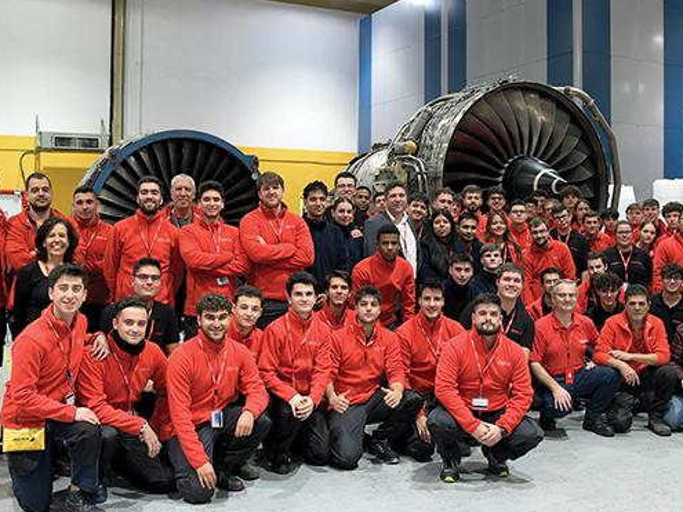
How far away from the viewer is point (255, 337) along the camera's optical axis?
156 inches

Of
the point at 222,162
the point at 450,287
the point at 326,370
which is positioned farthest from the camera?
the point at 222,162

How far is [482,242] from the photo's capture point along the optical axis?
5.47m

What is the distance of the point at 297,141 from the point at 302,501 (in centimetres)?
1300

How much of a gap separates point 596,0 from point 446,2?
11.4 feet

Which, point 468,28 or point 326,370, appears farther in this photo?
point 468,28

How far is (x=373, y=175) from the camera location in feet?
24.5

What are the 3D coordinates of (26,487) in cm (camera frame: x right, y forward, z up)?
(-139, 313, -102)

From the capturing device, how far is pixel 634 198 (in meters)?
10.6

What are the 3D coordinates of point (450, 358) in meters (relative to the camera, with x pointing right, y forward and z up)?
(0.58, 3.82, -0.54)

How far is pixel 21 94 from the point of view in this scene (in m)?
13.4

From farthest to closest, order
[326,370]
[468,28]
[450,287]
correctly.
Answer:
[468,28]
[450,287]
[326,370]

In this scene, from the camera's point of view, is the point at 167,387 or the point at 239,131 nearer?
the point at 167,387

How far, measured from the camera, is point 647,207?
255 inches

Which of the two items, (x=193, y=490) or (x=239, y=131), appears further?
(x=239, y=131)

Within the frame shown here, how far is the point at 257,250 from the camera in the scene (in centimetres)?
434

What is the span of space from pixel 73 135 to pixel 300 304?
10.3 meters

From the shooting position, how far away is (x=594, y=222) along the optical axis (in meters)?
6.17

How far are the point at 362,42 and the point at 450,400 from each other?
45.1 ft

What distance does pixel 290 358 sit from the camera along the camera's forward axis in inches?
155

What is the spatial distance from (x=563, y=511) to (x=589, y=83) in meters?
8.86

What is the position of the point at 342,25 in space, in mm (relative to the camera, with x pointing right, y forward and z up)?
(29, 16318, 5364)

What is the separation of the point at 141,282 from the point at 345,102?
13.2 m
